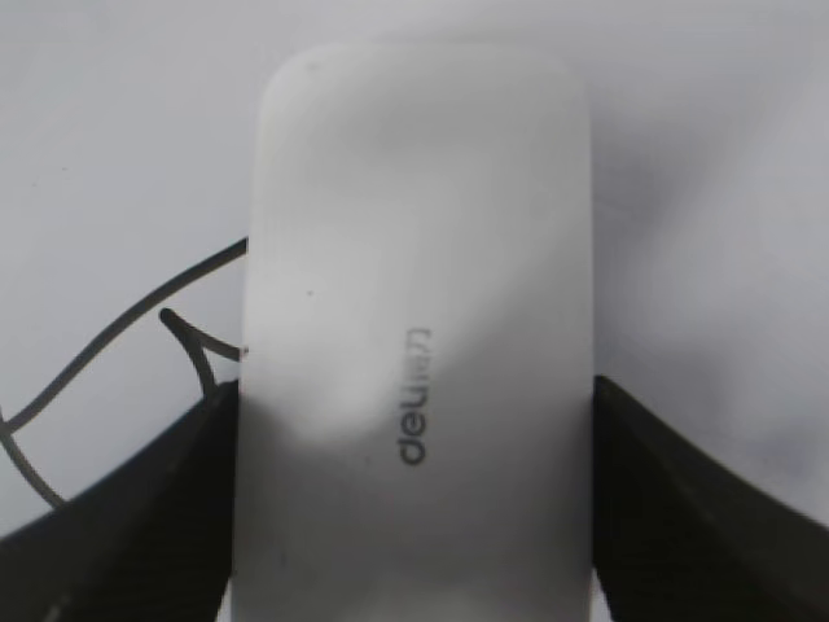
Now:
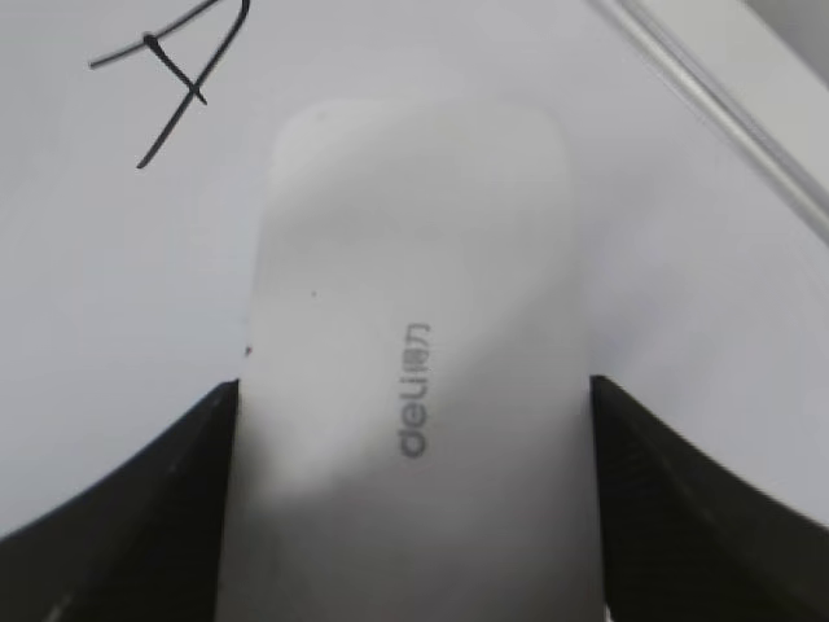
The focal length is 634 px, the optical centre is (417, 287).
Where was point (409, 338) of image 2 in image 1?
moved
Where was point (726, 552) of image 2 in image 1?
on the gripper
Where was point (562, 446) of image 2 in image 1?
moved
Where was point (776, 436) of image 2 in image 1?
out of view
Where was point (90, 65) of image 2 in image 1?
out of view
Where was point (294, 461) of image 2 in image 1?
moved
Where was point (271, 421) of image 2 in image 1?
moved
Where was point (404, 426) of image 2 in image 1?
moved
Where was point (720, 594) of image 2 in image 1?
on the gripper
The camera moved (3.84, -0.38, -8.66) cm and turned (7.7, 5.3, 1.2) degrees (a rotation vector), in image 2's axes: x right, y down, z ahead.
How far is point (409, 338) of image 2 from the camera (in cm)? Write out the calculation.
Match in image 1: it moved, so can't triangulate
Estimated depth ≈ 11.1 cm
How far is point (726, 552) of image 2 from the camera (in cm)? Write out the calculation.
Match in image 1: it moves with the camera, so can't triangulate
Estimated depth ≈ 6.7 cm
